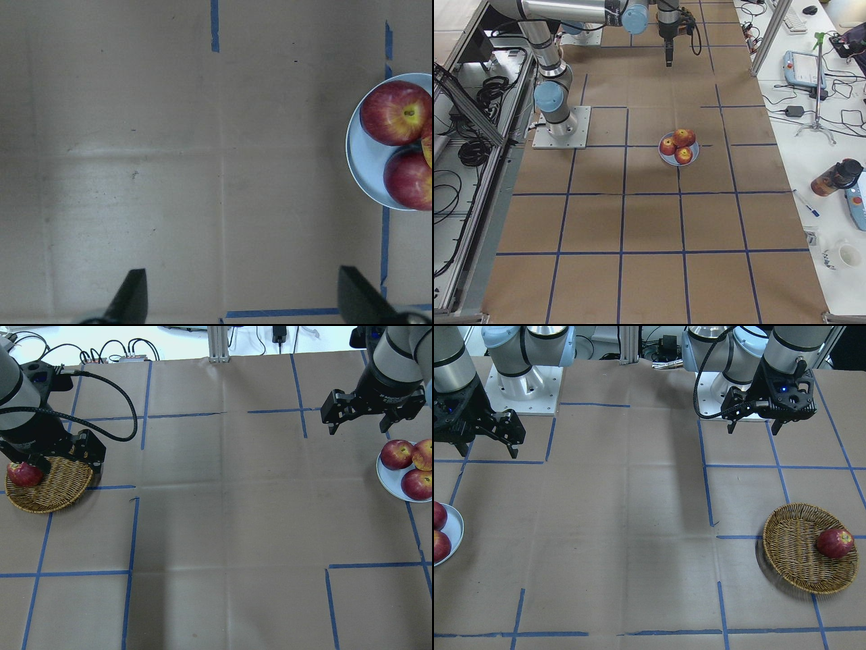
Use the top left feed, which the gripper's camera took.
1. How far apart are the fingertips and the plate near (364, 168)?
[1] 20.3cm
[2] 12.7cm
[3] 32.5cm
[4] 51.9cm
3
